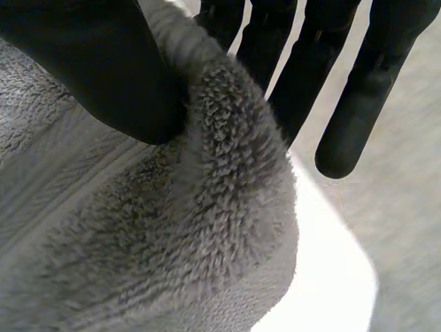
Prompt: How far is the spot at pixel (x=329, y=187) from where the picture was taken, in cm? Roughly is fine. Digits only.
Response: 65

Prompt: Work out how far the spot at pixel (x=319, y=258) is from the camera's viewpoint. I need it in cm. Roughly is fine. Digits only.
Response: 54

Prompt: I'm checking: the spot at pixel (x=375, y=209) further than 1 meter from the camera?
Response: No.

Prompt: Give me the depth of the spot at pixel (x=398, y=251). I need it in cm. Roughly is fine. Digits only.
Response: 62

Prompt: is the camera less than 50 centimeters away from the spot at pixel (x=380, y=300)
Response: No.

